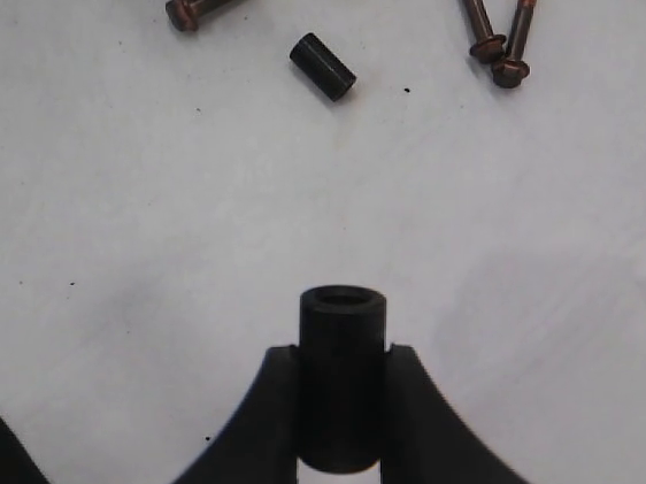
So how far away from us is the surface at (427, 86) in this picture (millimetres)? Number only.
318

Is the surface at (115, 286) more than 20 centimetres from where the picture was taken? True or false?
true

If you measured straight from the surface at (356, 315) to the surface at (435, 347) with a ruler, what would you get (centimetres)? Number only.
22.0

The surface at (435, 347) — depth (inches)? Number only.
12.3

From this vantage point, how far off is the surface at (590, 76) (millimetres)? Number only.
329

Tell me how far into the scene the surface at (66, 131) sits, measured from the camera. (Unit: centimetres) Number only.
29.5

